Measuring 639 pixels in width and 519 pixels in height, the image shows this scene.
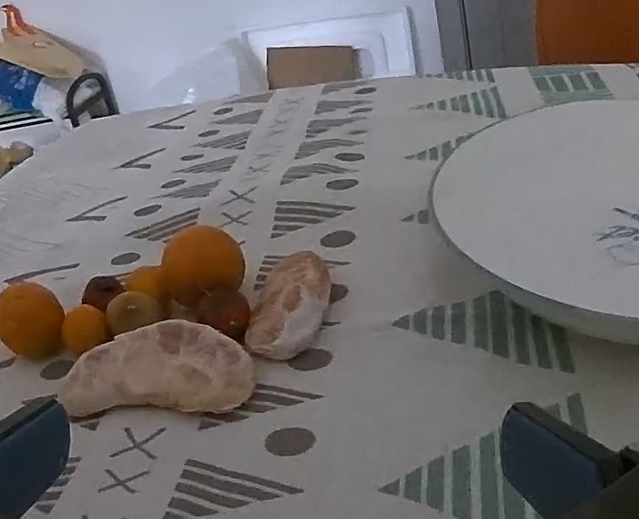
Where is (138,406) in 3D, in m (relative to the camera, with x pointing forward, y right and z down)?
(0.281, -0.078, 0.064)

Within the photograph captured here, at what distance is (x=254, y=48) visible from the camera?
5.972 feet

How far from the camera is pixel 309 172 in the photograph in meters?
0.424

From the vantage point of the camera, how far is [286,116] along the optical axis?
54.8 cm

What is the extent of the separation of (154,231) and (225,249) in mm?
104

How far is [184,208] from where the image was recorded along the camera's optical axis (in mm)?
417

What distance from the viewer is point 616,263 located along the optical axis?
295 mm

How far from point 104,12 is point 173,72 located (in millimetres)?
284

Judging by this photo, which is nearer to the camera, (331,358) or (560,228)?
(331,358)

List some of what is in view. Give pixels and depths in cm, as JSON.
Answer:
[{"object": "oranges", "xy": [203, 261], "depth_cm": 31.6}]

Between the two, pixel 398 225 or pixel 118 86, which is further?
pixel 118 86

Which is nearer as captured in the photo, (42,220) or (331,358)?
(331,358)

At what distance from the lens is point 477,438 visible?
23.1 cm

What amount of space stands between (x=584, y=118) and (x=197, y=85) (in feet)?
4.928

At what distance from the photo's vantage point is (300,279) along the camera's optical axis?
30.8 cm

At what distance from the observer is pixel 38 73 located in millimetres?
1815

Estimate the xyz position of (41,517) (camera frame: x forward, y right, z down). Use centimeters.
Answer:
(23.0, -10.5, 10.0)

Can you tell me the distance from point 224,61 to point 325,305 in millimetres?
1526
